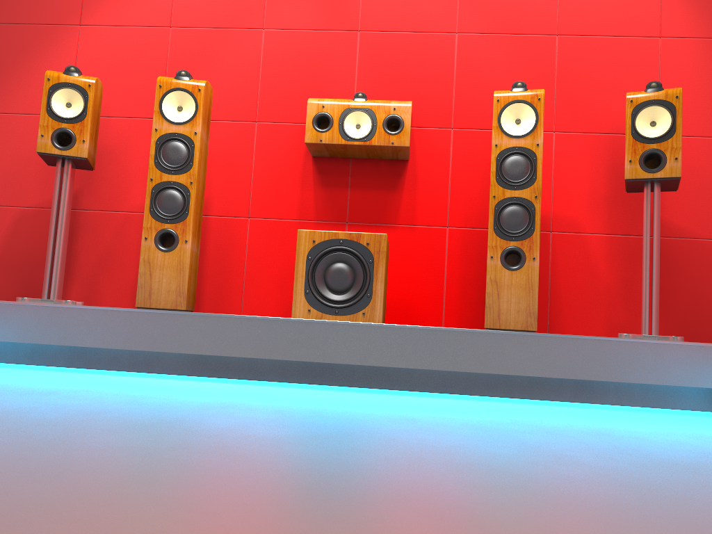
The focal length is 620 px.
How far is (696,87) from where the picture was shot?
3.01m

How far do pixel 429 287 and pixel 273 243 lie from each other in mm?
807

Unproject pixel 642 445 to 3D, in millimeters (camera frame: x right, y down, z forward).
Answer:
(674, 419, 1449)

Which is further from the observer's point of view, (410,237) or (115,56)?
(115,56)

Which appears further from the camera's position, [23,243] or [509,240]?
[23,243]

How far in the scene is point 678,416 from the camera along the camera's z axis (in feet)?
6.82

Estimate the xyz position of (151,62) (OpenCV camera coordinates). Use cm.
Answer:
(-108, -108, 325)

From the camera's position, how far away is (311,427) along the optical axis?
4.66 feet

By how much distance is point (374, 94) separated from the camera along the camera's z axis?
314 cm

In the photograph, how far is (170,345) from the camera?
7.49 ft

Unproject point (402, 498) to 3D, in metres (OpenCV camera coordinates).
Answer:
(0.07, 0.33, 0.87)

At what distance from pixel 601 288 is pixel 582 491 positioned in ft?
7.09

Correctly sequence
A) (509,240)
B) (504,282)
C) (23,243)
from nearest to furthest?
(504,282) < (509,240) < (23,243)

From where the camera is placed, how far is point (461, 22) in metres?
3.14

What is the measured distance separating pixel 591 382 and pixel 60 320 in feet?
6.64

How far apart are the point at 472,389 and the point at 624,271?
3.64 ft

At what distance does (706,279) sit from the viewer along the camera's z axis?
292 centimetres

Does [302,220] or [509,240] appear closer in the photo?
[509,240]

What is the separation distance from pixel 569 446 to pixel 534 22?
242cm

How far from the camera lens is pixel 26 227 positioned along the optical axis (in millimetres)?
3210

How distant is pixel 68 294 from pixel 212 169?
98 centimetres

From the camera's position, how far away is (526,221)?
8.13 ft

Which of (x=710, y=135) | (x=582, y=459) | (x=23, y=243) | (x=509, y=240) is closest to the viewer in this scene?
(x=582, y=459)
